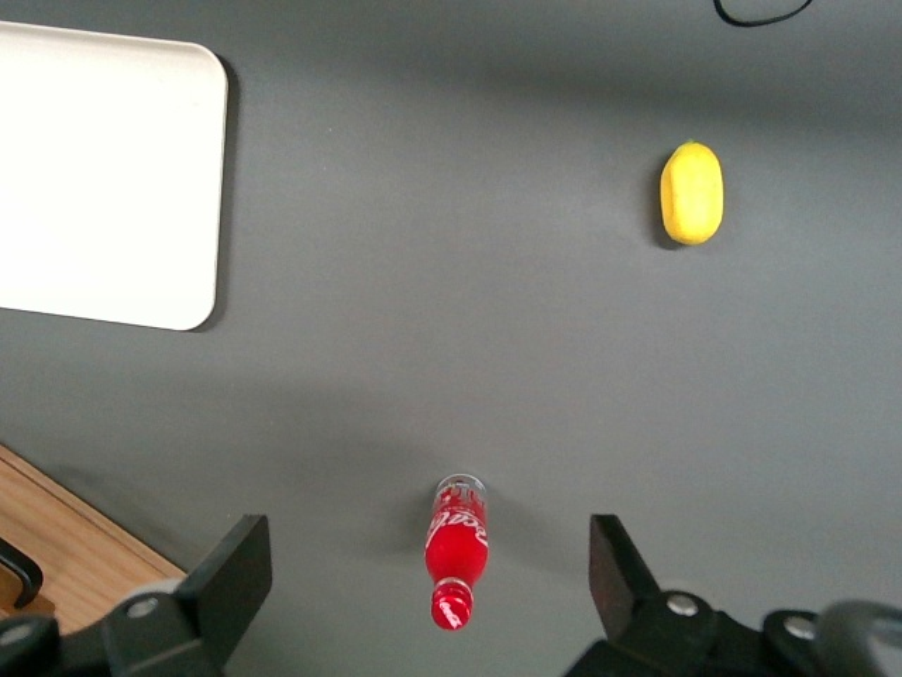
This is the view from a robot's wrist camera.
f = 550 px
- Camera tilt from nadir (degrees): 8
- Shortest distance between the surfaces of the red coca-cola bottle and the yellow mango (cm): 28.6
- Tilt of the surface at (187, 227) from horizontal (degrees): 1
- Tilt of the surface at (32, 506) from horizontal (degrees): 89
